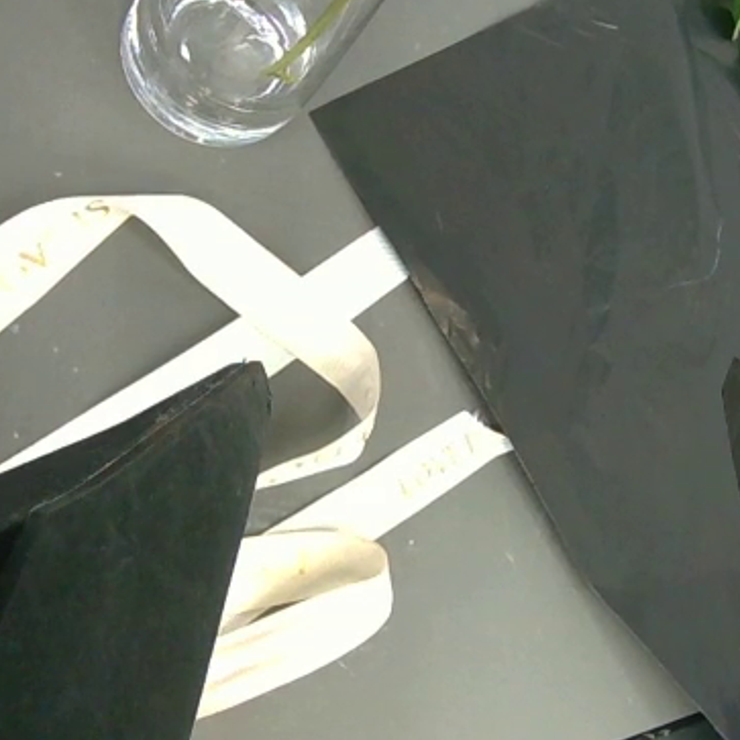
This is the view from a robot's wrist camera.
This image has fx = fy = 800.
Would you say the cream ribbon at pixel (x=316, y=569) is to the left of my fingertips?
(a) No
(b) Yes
b
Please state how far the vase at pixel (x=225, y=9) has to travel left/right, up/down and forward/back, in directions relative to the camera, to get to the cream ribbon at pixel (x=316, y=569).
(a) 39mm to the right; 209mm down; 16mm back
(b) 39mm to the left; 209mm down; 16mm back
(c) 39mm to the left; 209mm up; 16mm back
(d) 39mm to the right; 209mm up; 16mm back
a
